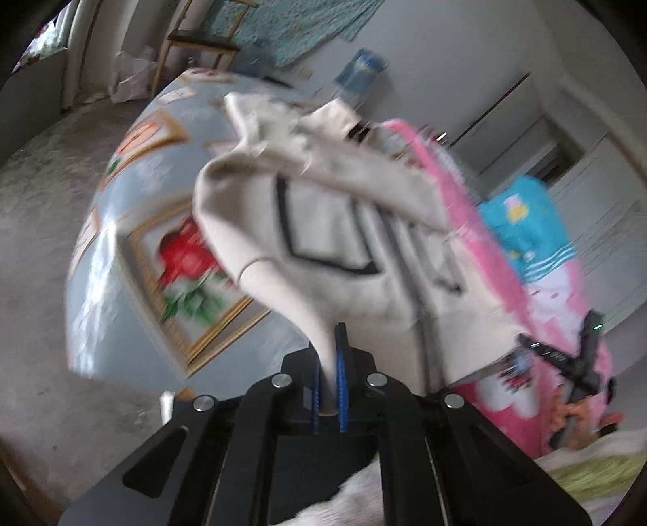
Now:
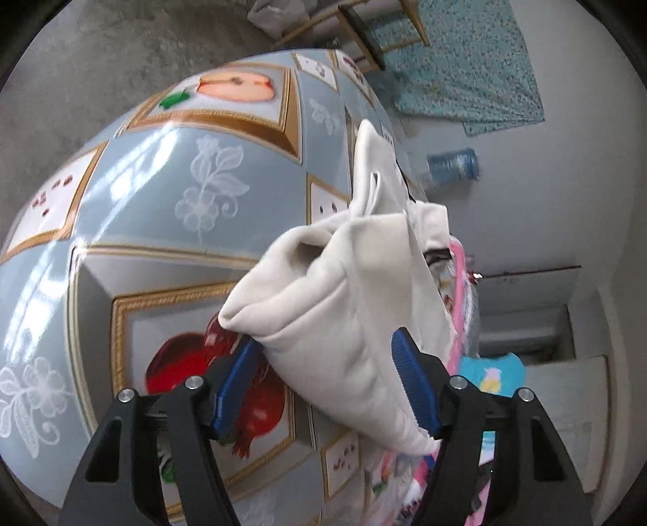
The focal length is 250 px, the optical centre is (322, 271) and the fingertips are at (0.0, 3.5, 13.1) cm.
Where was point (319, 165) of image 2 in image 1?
[209, 135]
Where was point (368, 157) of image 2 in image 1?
[242, 111]
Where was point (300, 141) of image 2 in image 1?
[189, 133]
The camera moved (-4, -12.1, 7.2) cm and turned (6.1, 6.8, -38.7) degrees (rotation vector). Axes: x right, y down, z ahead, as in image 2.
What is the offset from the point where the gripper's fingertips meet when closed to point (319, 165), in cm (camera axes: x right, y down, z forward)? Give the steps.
Match in image 1: (209, 135)
Lens distortion: too large to triangulate
Estimated depth ~ 19.4 cm
Right of the camera ~ -0.3 cm
Down from the camera ~ -8.9 cm
Offset = (right, down, depth) - fingertips = (-0.3, -8.9, 19.4) - (0.0, 3.5, 13.1) = (-0.3, -12.4, 6.3) cm
Between the fingers? no
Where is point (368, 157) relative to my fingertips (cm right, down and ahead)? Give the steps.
Match in image 1: (242, 111)
Lens distortion: too large to triangulate
Estimated depth ~ 25.4 cm
Right of the camera ~ 5.1 cm
Down from the camera ~ -12.8 cm
Offset = (right, down, depth) - fingertips = (5.1, -12.8, 25.4) - (0.0, 3.5, 13.1) = (5.1, -16.3, 12.3) cm
Between the fingers? no
